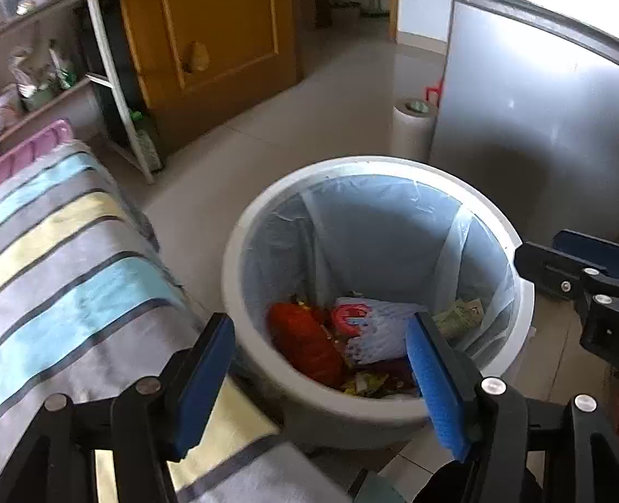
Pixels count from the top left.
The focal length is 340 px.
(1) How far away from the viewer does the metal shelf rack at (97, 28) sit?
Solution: around 0.634 m
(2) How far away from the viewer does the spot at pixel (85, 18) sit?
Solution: around 0.797 m
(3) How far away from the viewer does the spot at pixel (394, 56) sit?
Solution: around 1.867 m
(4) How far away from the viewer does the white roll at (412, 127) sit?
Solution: around 0.824 m
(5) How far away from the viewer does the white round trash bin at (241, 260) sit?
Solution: around 0.253 m
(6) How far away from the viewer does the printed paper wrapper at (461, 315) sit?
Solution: around 0.285 m
